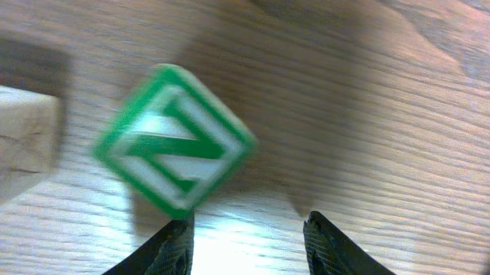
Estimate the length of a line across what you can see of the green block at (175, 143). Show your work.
Real size ≈ 2.9 cm
Edges: (128, 100), (218, 184)
Size in pixels = √((218 − 128)² + (184 − 100)²) = 123 px
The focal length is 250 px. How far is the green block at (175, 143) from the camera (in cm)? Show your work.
Depth = focal length × real size ÷ size in pixels = 250 × 2.9 ÷ 123 = 5.9 cm
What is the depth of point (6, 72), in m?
0.078
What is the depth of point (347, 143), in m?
0.099
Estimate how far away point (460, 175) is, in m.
0.109
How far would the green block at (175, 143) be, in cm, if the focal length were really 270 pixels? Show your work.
Depth = focal length × real size ÷ size in pixels = 270 × 2.9 ÷ 123 = 6.4 cm
